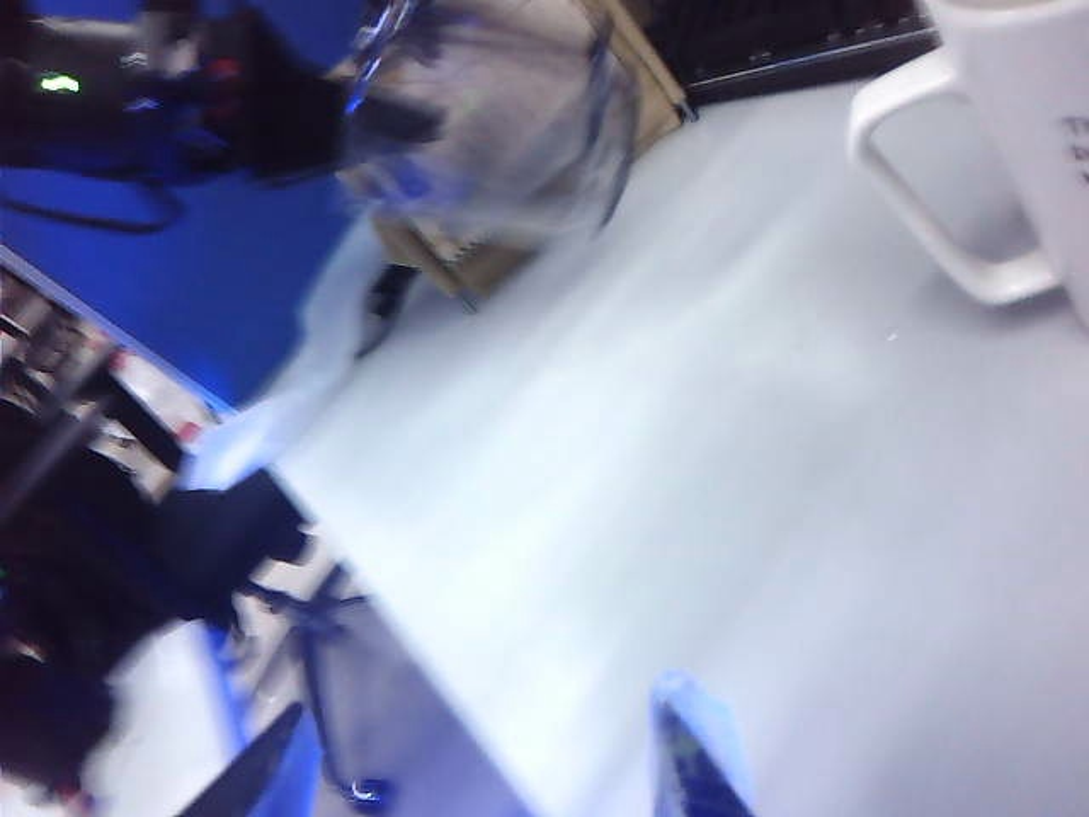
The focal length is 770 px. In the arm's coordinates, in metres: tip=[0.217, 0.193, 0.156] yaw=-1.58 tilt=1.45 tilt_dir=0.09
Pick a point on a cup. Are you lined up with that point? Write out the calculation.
Cup: at (1011, 55)
Spot straight below the gripper: below the picture
Offset right in the picture ≈ 0.105 m
Offset up in the picture ≈ 0.117 m
Picture right, in the arm's axes = (cos(yaw), sin(yaw)) = (cos(-1.58), sin(-1.58)) = (-0.009, -1.000)
Picture up, in the arm's axes = (-sin(yaw), cos(yaw)) = (1.000, -0.009)
Move = offset right · picture right + offset up · picture up = 0.105 · (-0.009, -1.000) + 0.117 · (1.000, -0.009) = (0.116, -0.106) m
New position = tip + move = (0.217, 0.193) + (0.116, -0.106) = (0.333, 0.087) m
Distance to move = √(0.116² + (-0.106)²) = 0.157 m
Lined up (within 0.02 m)? 0.157 ≥ 0.02, so no
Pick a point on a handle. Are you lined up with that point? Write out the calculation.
Handle: at (992, 281)
Spot straight below the gripper: below the picture
Offset right in the picture ≈ 0.092 m
Offset up in the picture ≈ 0.161 m
Picture right, in the arm's axes = (cos(yaw), sin(yaw)) = (cos(-1.58), sin(-1.58)) = (-0.009, -1.000)
Picture up, in the arm's axes = (-sin(yaw), cos(yaw)) = (1.000, -0.009)
Move = offset right · picture right + offset up · picture up = 0.092 · (-0.009, -1.000) + 0.161 · (1.000, -0.009) = (0.160, -0.093) m
New position = tip + move = (0.217, 0.193) + (0.160, -0.093) = (0.377, 0.100) m
Distance to move = √(0.160² + (-0.093)²) = 0.185 m
Lined up (within 0.02 m)? 0.185 ≥ 0.02, so no
